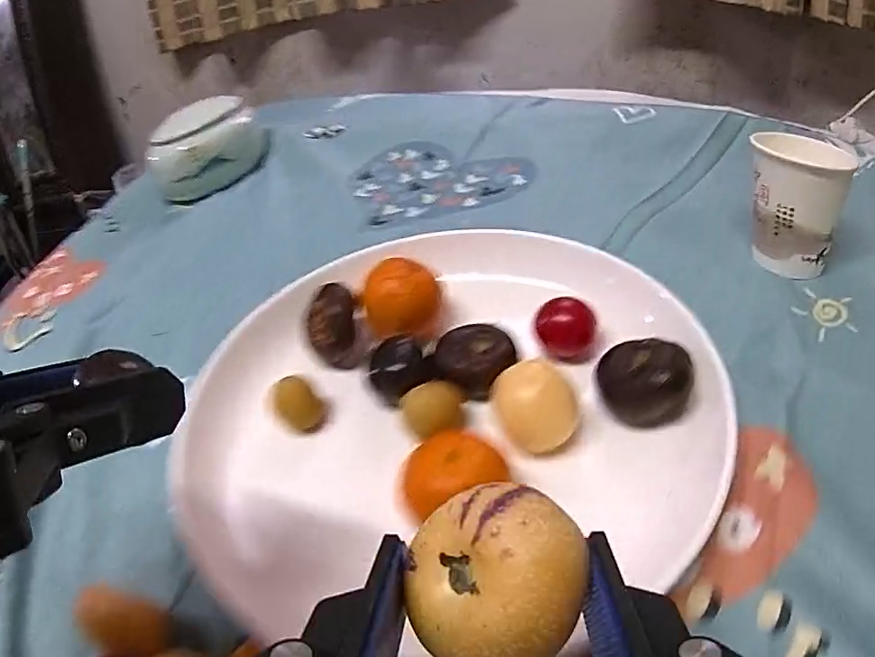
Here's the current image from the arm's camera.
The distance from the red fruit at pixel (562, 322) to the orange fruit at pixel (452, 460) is 101 millimetres.
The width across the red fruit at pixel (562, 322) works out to 30 millimetres.
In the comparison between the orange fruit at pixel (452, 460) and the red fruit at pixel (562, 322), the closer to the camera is the orange fruit.
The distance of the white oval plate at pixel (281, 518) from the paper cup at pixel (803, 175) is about 335 millimetres.
